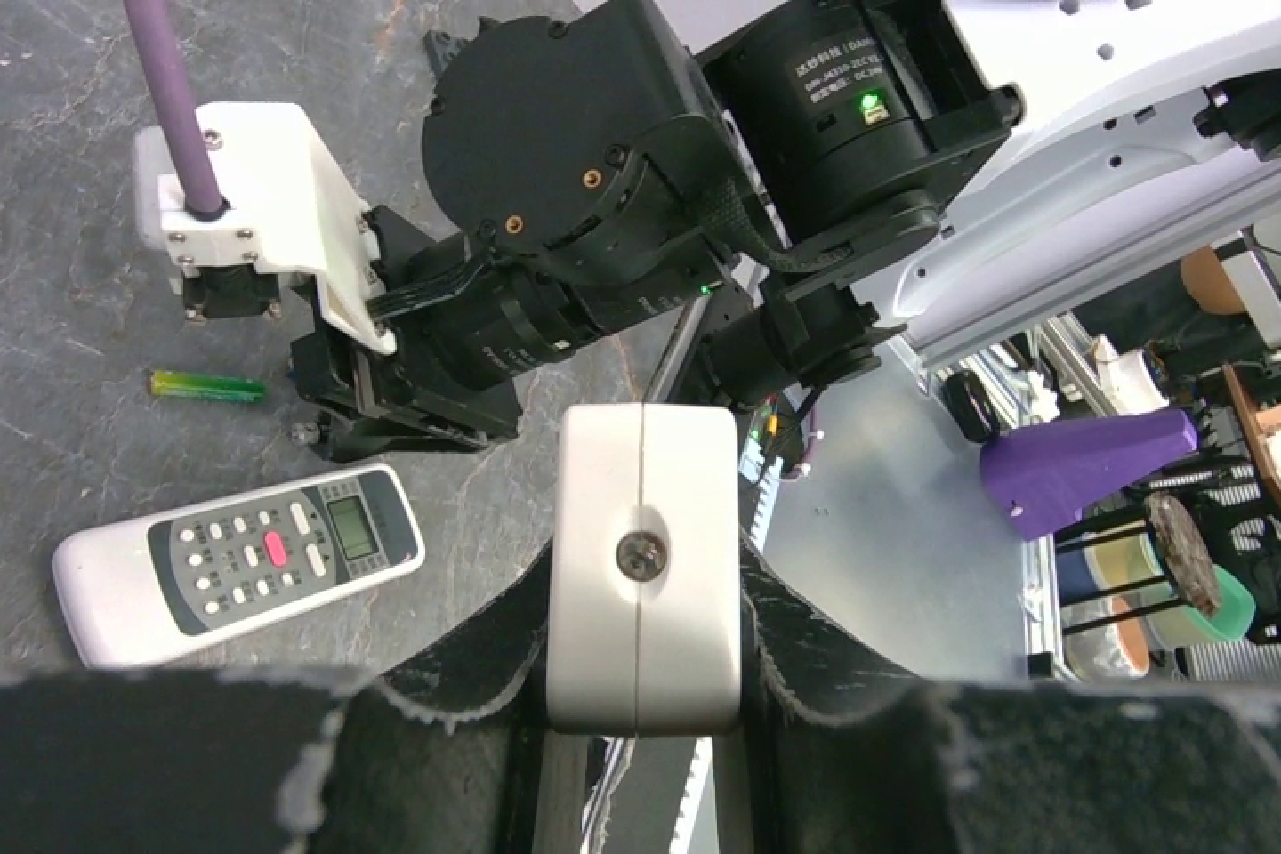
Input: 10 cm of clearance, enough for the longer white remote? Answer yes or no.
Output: Yes.
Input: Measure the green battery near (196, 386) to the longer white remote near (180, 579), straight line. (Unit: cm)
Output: 8.4 cm.
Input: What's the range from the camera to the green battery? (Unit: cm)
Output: 32.0 cm.
